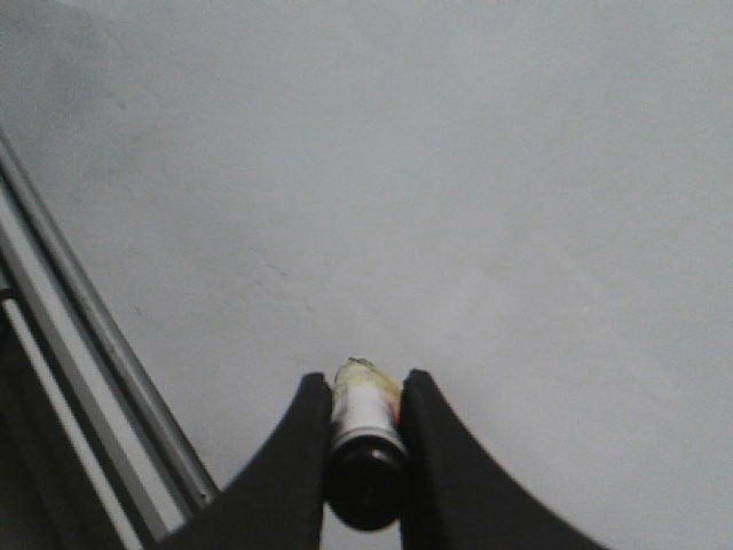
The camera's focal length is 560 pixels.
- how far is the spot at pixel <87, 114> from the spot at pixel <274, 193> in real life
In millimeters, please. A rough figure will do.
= 202
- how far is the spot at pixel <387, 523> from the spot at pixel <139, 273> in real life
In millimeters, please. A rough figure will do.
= 331
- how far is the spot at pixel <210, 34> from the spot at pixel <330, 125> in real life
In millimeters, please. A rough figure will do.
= 111
